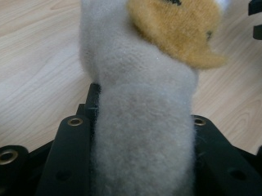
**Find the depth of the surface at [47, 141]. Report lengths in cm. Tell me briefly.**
The surface at [47, 141] sits 19.6 centimeters from the camera.

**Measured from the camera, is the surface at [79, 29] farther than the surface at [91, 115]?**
Yes

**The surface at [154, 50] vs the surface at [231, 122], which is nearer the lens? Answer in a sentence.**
Between the surface at [231, 122] and the surface at [154, 50], the nearer to the camera turns out to be the surface at [154, 50].

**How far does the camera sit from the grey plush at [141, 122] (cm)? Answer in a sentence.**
From the viewpoint of this photo, the grey plush at [141, 122] is 6.8 centimeters away.

